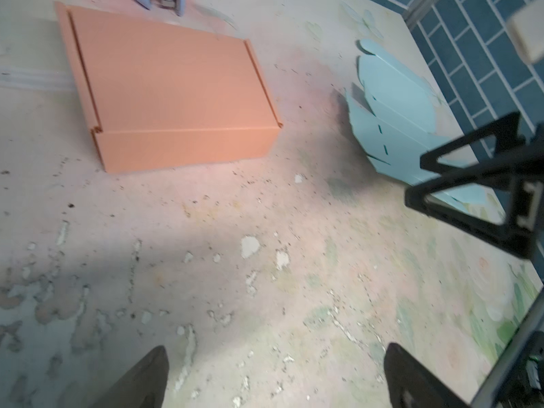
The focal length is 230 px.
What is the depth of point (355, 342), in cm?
23.4
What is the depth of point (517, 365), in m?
0.341
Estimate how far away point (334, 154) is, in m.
0.311
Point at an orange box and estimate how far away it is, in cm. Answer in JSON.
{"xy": [177, 104], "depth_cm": 17.9}
